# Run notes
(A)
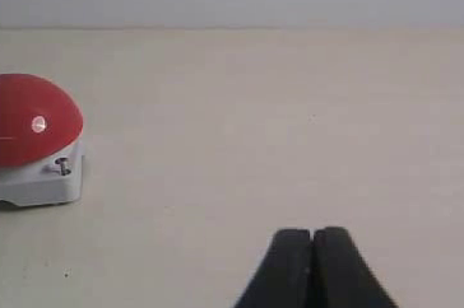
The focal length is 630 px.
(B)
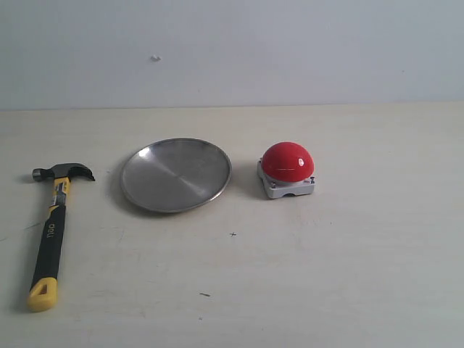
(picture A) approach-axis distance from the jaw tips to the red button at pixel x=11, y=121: 26.3 cm
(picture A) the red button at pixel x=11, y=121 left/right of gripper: left
